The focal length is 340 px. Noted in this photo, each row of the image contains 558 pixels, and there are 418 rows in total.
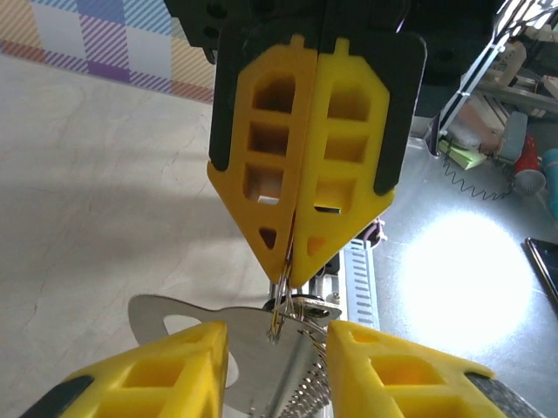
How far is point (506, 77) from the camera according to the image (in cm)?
104.0

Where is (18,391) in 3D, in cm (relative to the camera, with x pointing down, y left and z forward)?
(15.8, 22.2, 29.5)

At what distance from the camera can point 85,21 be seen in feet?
2.134

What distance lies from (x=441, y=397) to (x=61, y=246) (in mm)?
435

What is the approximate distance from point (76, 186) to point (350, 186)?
467 mm

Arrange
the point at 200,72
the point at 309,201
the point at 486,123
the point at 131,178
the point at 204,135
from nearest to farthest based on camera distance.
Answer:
1. the point at 309,201
2. the point at 131,178
3. the point at 204,135
4. the point at 200,72
5. the point at 486,123

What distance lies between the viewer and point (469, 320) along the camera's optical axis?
44.4 centimetres

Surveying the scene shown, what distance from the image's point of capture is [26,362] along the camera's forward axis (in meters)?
0.311

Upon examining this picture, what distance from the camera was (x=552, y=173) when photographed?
708 mm

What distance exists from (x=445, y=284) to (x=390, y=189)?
45.8 centimetres

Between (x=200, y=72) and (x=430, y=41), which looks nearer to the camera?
(x=430, y=41)

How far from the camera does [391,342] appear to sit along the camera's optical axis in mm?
76

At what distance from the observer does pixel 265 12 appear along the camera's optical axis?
9.0 cm

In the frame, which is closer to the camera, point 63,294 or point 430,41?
point 430,41

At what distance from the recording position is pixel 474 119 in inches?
30.72

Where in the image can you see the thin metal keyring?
[284,291]

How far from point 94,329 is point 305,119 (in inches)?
13.72

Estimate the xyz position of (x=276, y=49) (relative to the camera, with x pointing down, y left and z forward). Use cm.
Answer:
(-4.0, -0.1, 8.5)
